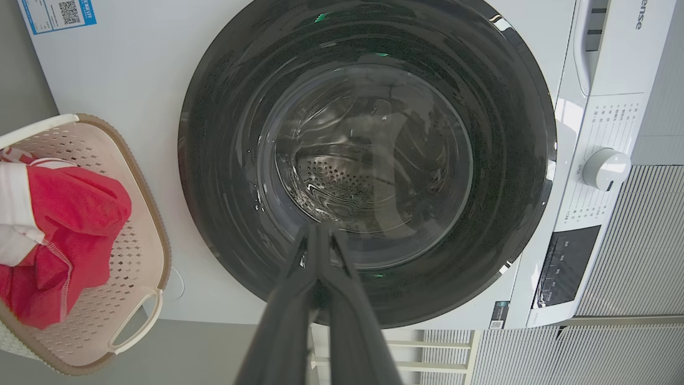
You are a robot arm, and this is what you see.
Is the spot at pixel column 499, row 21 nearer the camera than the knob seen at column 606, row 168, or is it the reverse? spot at pixel column 499, row 21
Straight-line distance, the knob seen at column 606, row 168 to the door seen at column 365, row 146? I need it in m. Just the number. 0.295
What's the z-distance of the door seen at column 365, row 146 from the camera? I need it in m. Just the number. 0.412
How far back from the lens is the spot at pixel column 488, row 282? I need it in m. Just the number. 0.420
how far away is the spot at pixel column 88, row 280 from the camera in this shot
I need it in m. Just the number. 0.350
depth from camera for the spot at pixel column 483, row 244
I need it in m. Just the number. 0.405
